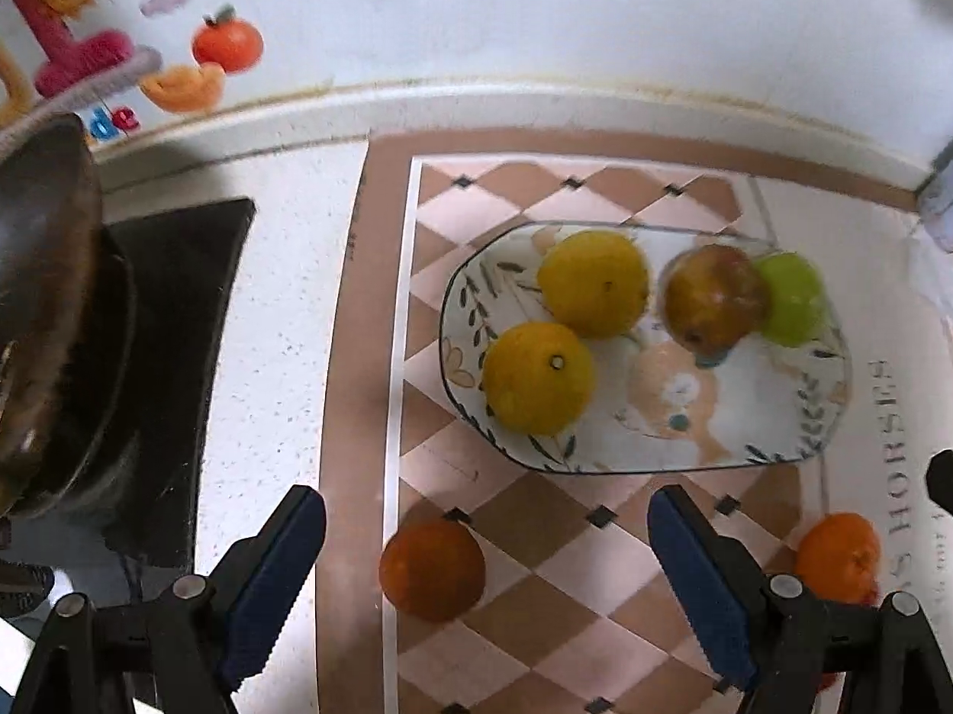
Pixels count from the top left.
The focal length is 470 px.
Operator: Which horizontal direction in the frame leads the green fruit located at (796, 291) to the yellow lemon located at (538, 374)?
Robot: Left.
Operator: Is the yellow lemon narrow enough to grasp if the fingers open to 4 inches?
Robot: Yes.
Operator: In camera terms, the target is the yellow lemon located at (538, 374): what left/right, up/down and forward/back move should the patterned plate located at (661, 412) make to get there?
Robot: Left 3.2 inches / up 1.0 inches / back 1.9 inches.
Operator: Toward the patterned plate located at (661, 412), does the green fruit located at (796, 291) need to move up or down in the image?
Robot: Down.
